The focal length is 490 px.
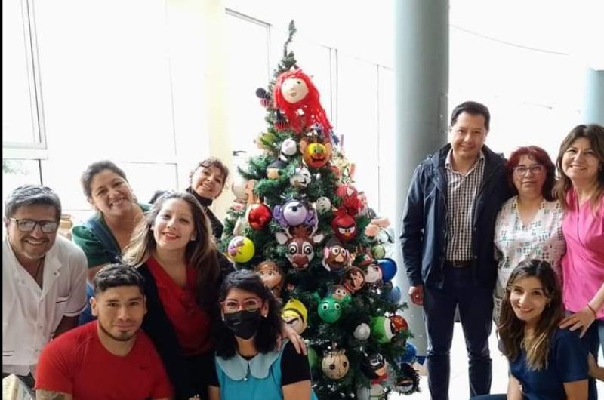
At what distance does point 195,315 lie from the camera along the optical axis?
1.82m

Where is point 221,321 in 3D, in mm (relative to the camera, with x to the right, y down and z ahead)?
(-299, 451, 1811)

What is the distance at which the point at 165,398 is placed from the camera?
1.70m

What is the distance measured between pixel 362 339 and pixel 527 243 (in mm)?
835

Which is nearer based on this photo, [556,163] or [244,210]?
[556,163]

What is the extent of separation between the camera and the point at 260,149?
2422 millimetres

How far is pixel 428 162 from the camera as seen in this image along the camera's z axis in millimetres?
2309

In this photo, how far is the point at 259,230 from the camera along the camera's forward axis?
228cm

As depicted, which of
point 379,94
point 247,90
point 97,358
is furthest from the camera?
point 379,94

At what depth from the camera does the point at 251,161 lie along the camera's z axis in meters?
2.38

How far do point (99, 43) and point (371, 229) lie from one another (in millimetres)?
2394

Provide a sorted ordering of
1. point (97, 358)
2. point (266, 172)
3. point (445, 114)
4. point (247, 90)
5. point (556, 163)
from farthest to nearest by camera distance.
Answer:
point (247, 90) → point (445, 114) → point (266, 172) → point (556, 163) → point (97, 358)

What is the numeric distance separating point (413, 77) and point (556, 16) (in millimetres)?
3414

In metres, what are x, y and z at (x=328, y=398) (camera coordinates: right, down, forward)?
(0.13, 0.94, 2.30)

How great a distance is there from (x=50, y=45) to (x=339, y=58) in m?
3.75

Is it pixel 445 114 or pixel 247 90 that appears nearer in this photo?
pixel 445 114

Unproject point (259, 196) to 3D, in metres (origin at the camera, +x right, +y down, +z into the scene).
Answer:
(-0.20, -0.02, 2.30)

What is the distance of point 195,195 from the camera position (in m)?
2.51

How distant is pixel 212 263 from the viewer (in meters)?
1.86

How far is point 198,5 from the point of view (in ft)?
12.4

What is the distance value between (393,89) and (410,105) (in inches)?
7.2

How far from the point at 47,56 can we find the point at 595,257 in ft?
10.5

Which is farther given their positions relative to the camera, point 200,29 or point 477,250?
point 200,29
